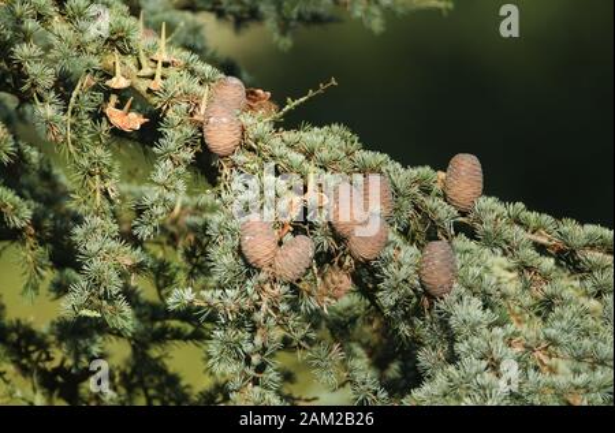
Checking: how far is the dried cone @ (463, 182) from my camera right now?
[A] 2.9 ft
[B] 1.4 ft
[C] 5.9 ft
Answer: C
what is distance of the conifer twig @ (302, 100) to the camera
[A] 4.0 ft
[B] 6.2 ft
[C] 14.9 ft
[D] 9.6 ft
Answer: B
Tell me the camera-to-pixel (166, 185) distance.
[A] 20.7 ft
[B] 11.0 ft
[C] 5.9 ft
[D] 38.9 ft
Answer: C
